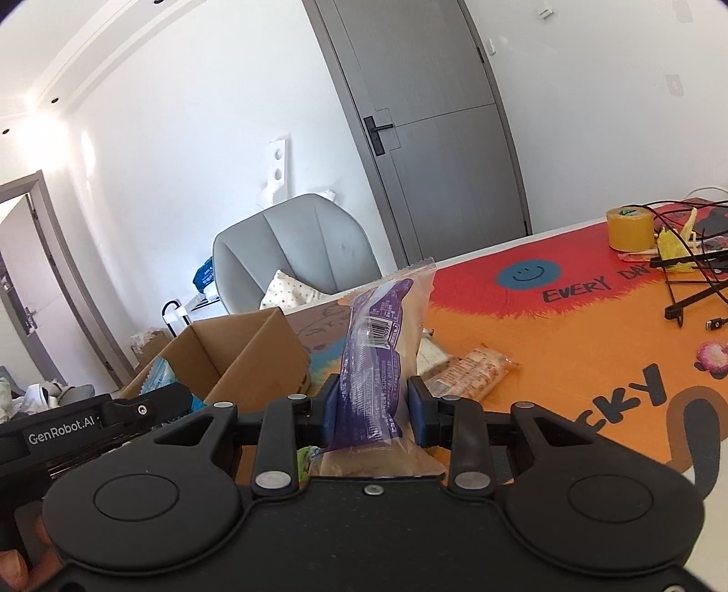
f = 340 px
Determine the physical width of the barcode near (375,327). Tell me briefly. -> Best guess: 11 mm.
I'd like to know which is nearer the camera: the barcode near (375,327) or the brown cardboard box near (249,360). Answer in a sentence. -> It looks like the barcode is nearer.
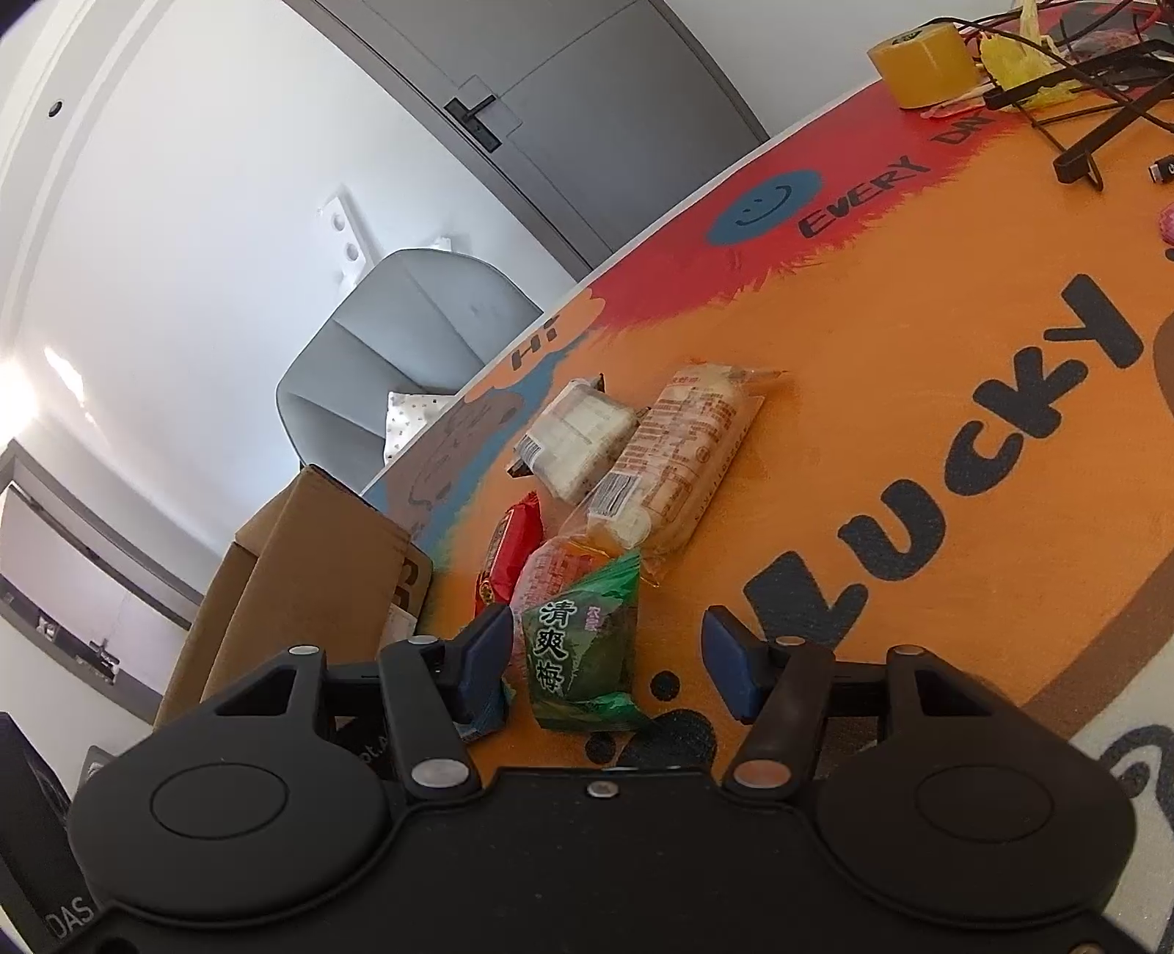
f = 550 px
Determine the physical width of the glossy green packet near (580,637). Tell me briefly. -> Best guess: 33 mm.
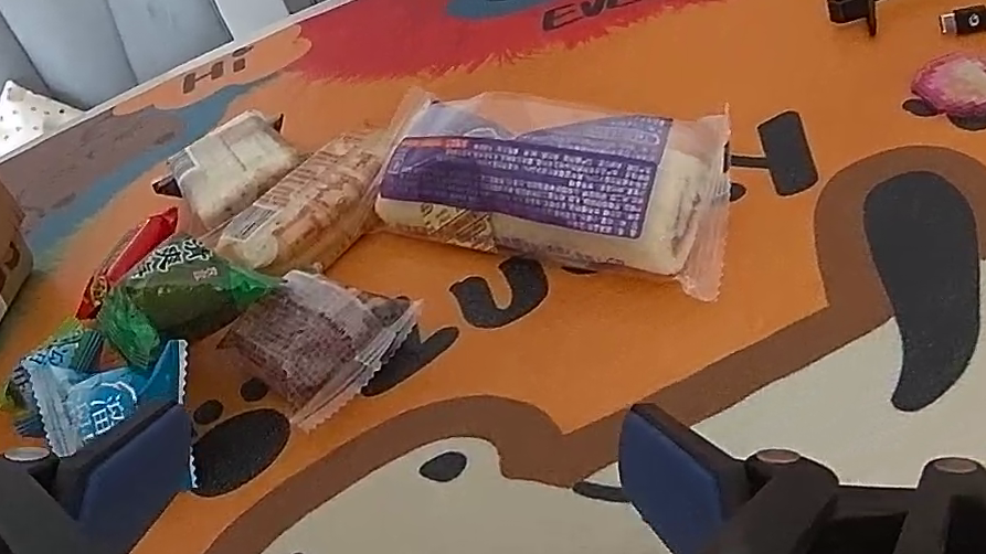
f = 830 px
Determine the physical width of the dark green packet near (183,289). Tell me briefly. -> Best guess: 32 mm.
